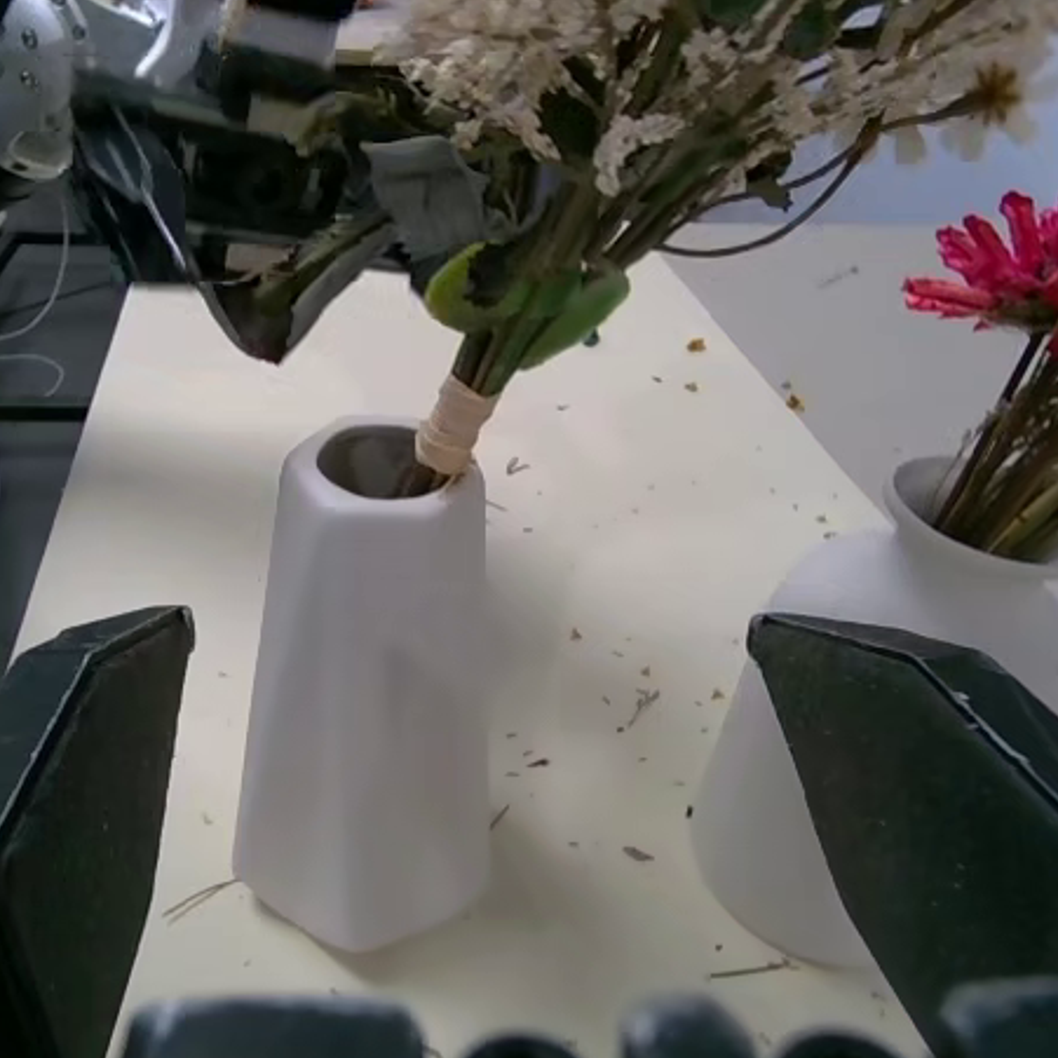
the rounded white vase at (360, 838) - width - 56 millimeters.
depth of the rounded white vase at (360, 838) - 228 millimeters.
